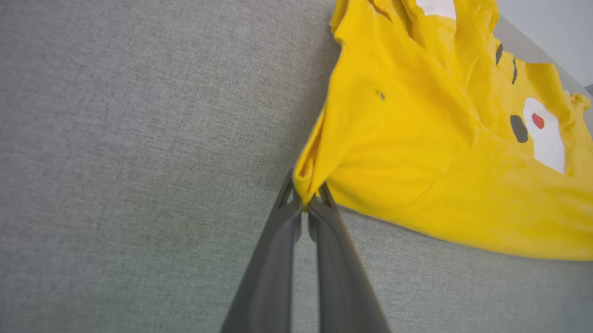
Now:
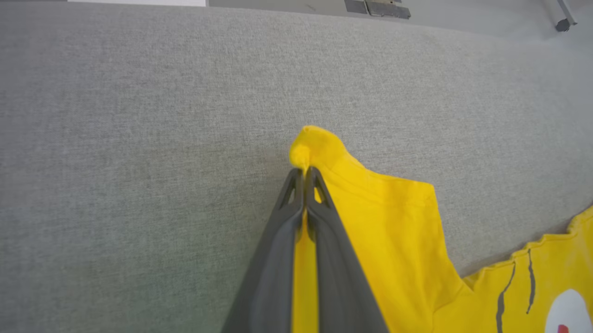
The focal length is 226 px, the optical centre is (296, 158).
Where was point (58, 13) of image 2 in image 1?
out of view
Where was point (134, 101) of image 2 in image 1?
out of view
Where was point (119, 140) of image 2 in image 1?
out of view
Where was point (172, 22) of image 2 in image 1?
out of view
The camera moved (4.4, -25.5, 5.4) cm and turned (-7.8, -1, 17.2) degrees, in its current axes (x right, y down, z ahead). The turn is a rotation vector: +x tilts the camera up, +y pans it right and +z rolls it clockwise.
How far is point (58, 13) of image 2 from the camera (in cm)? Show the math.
In image 1: out of view, so can't triangulate
Estimated depth ≈ 12.7 cm
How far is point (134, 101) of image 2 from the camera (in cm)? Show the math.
In image 1: out of view, so can't triangulate
Estimated depth ≈ 12.4 cm
